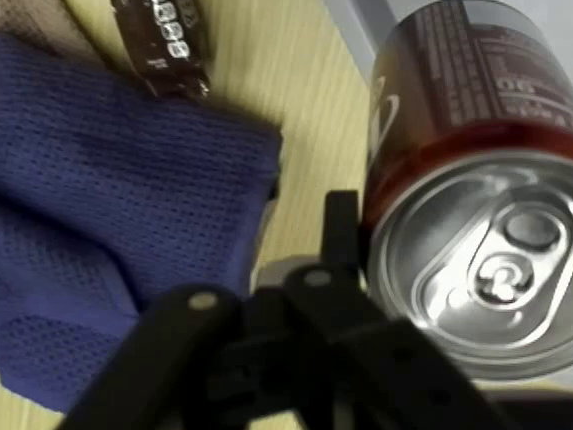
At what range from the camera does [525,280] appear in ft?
0.468

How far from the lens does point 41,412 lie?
499 millimetres

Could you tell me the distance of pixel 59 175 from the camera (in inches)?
12.58

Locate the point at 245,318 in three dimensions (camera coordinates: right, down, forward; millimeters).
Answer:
(-6, 17, 123)

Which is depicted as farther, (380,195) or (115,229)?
(115,229)

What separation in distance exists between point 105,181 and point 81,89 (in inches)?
1.63

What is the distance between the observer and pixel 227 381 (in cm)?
11.8

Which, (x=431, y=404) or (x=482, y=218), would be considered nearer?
(x=431, y=404)

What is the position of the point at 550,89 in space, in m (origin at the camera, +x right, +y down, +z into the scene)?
(0.056, -0.026, 0.149)

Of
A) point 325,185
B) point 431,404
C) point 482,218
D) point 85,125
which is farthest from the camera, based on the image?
point 325,185

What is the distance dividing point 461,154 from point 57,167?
22.5 cm

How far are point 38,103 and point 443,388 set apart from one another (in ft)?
0.878

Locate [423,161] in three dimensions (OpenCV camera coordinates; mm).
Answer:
(26, -10, 138)

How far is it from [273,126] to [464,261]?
21.3cm

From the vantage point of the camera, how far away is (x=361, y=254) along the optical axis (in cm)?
14.6

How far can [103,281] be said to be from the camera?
0.331 meters

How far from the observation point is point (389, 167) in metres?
0.146

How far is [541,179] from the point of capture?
0.133 m

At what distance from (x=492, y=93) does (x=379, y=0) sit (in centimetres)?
16.2

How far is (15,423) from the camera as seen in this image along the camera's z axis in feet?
1.681

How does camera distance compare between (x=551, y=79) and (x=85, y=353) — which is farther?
(x=85, y=353)

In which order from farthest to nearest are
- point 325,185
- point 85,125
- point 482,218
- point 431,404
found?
point 325,185 → point 85,125 → point 482,218 → point 431,404
